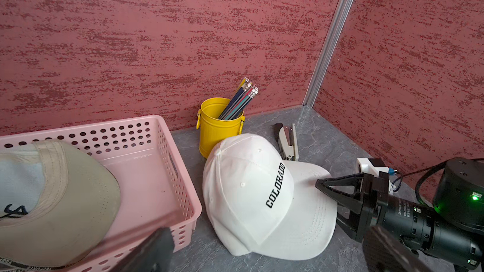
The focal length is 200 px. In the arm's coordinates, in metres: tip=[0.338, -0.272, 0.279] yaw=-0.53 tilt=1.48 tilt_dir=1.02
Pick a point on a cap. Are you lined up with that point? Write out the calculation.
Cap: at (247, 192)
Where the gripper would land, going straight down: below the picture
Error right in the picture ≈ 0.004 m
Error up in the picture ≈ 0.141 m
Picture right, in the arm's axes = (cos(yaw), sin(yaw)) = (cos(-0.53), sin(-0.53)) = (0.863, -0.506)
Picture up, in the arm's axes = (-sin(yaw), cos(yaw)) = (0.506, 0.863)
Move = error right · picture right + error up · picture up = 0.004 · (0.863, -0.506) + 0.141 · (0.506, 0.863) = (0.075, 0.120) m
Target = tip + move = (0.338, -0.272) + (0.075, 0.120) = (0.413, -0.152) m
Distance to move = √(0.075² + 0.120²) = 0.142 m
Lined up (within 0.02 m)? 0.142 ≥ 0.02, so no
